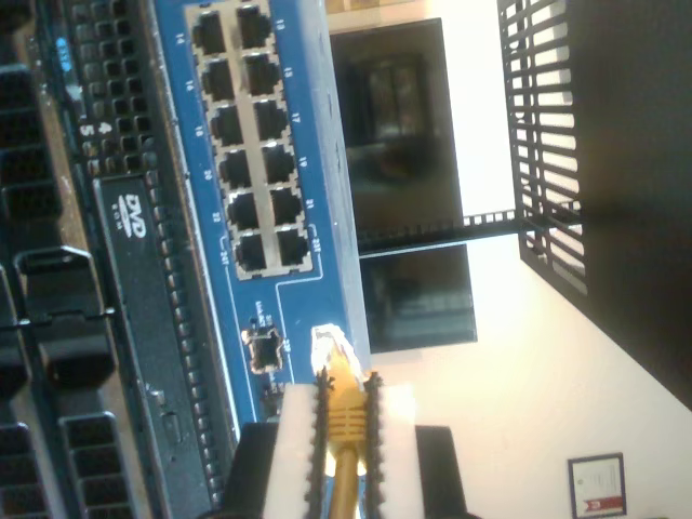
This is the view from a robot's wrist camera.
Checking: how far is the point at (180,223) from my camera right now? Round it.
21 centimeters.
Give the depth of the point at (661,408) relative to the camera. Round it.
286 centimeters.
Tell me how far into the scene the point at (585,265) sits, measured from the camera. Round it.
45 centimeters.
Say the depth of the point at (377,171). Round it.
273 centimeters.
What's the distance between the point at (464,238) and the point at (377,171)? Round it.
185 centimeters.
How far from the camera would you say the point at (567,441) is? Round it.
295 centimeters.
